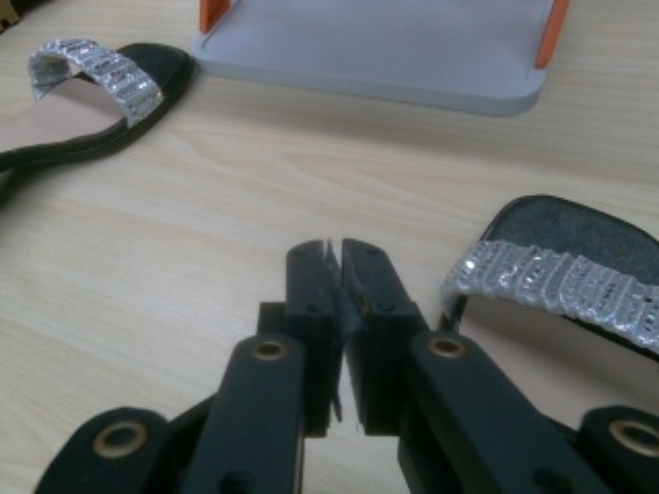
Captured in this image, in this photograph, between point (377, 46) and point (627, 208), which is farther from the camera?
point (377, 46)

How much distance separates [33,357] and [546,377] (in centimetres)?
22.8

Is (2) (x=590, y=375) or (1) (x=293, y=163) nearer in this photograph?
(2) (x=590, y=375)

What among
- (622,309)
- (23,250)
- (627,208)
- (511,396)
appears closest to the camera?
(511,396)

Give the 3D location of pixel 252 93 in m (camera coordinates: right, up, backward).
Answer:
(-0.054, 0.105, -0.304)

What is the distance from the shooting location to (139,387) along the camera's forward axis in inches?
7.74

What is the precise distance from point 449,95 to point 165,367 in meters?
0.22

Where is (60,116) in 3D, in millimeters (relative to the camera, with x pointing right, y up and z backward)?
(-181, 88, -285)

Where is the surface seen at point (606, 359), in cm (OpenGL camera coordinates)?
(10.1, -4.1, -17.2)

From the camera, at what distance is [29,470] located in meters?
0.18

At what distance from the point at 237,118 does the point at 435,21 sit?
0.15 meters

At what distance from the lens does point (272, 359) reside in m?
0.07

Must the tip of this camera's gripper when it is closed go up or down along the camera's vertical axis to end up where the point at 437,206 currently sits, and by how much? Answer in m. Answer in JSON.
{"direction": "up", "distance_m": 0.027}

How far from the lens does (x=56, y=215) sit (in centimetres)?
26.0

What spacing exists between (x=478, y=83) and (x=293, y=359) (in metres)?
0.24

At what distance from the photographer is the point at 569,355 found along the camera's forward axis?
0.17 m

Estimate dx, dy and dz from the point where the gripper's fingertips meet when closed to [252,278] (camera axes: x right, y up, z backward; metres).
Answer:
(-0.038, -0.010, -0.111)

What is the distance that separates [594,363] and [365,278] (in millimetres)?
124

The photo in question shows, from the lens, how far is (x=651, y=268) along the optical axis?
0.18 m

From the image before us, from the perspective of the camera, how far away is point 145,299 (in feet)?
0.73

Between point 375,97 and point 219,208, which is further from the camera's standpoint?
point 375,97

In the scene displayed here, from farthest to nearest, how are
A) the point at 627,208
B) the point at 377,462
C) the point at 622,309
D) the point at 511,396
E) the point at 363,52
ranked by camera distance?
the point at 363,52
the point at 627,208
the point at 377,462
the point at 622,309
the point at 511,396

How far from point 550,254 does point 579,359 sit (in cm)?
4.0

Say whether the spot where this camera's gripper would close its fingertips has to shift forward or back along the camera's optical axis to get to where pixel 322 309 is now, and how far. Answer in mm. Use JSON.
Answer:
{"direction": "back", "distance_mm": 31}

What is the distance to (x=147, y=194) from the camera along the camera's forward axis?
0.26 meters

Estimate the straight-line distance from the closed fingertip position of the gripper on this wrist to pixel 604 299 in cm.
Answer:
9.9

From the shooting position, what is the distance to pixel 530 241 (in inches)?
7.72
